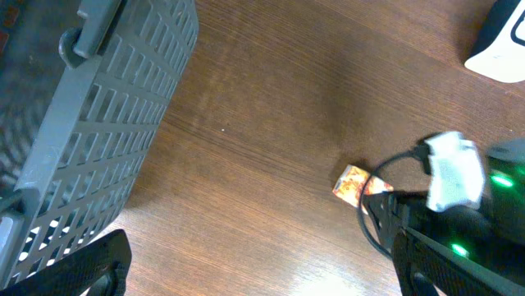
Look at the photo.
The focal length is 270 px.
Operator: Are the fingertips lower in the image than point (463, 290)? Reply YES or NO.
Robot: NO
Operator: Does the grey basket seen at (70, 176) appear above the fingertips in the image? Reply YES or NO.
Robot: YES
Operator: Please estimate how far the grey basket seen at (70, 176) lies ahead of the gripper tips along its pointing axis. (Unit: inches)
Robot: 4.0 in
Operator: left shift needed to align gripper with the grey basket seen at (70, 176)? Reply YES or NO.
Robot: YES
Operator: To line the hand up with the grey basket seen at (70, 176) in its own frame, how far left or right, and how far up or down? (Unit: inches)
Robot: left: 5.9 in, down: 1.4 in
